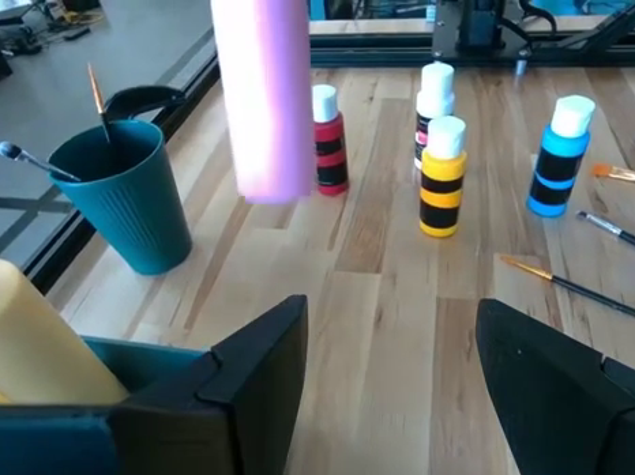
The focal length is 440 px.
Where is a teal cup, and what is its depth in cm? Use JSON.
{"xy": [123, 195], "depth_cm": 30.1}
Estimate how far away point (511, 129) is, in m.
0.484
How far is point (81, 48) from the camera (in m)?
3.252
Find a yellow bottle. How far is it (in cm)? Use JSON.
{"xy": [443, 168], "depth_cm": 32.8}
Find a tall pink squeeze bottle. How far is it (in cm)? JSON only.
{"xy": [262, 26], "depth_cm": 21.1}
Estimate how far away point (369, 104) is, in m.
0.547
